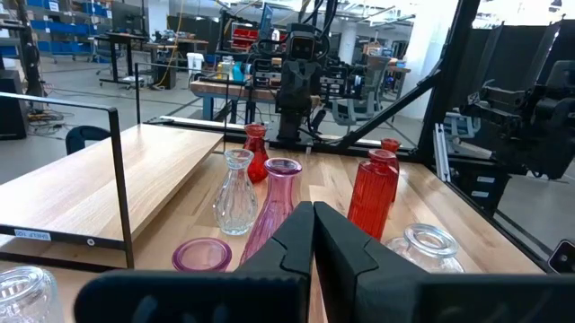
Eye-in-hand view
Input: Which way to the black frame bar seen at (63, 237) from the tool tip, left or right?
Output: Left, judging by the image.
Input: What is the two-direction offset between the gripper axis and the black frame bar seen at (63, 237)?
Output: Move the gripper 23.9 cm left and 11.3 cm down.
